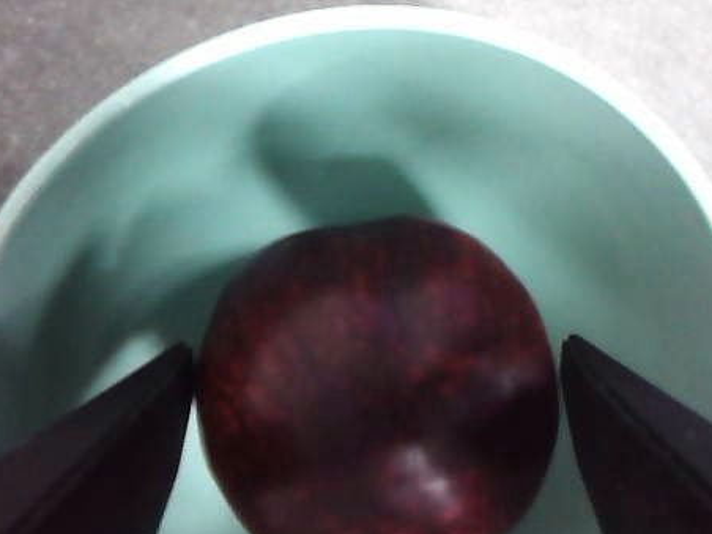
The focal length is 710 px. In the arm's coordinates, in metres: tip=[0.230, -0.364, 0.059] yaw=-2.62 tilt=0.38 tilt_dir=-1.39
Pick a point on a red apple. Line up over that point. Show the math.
Red apple: pixel (377, 388)
Spot straight below the gripper: (386, 360)
Error right in the picture ~ -0.005 m
Error up in the picture ~ 0.003 m
Picture right, in the arm's axes = (cos(yaw), sin(yaw)) = (cos(-2.62), sin(-2.62)) = (-0.867, -0.498)
Picture up, in the arm's axes = (-sin(yaw), cos(yaw)) = (0.498, -0.867)
Move = error right * picture right + error up * picture up = -0.005 * (-0.867, -0.498) + 0.003 * (0.498, -0.867) = (0.006, 0.000) m
Target = tip + move = (0.230, -0.364) + (0.006, 0.000) = (0.236, -0.364) m
Distance to move = sqrt(0.006**2 + 0.000**2) = 0.006 m
Lined up already (within 0.02 m)? 0.006 < 0.02, so yes
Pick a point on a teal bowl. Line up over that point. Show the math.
Teal bowl: pixel (293, 123)
Spot straight below the gripper: (386, 360)
Error right in the picture ~ -0.016 m
Error up in the picture ~ 0.041 m
Picture right, in the arm's axes = (cos(yaw), sin(yaw)) = (cos(-2.62), sin(-2.62)) = (-0.867, -0.498)
Picture up, in the arm's axes = (-sin(yaw), cos(yaw)) = (0.498, -0.867)
Move = error right * picture right + error up * picture up = -0.016 * (-0.867, -0.498) + 0.041 * (0.498, -0.867) = (0.034, -0.028) m
Target = tip + move = (0.230, -0.364) + (0.034, -0.028) = (0.264, -0.392) m
Distance to move = sqrt(0.034**2 + (-0.028)**2) = 0.044 m
Lined up already (within 0.02 m)? 0.044 >= 0.02, so no
